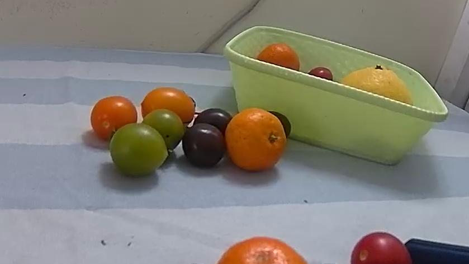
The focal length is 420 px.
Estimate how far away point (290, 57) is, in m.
0.381
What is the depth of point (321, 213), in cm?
23.7
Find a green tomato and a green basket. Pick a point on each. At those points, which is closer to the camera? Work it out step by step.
Green tomato: at (136, 145), depth ~ 21.1 cm
Green basket: at (332, 115), depth ~ 28.7 cm
Compare the depths: 21.1 < 28.7
Answer: green tomato
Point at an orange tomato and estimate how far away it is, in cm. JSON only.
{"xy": [112, 113], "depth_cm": 23.6}
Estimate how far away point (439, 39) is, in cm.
63.7
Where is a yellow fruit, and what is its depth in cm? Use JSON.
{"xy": [375, 80], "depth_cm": 29.8}
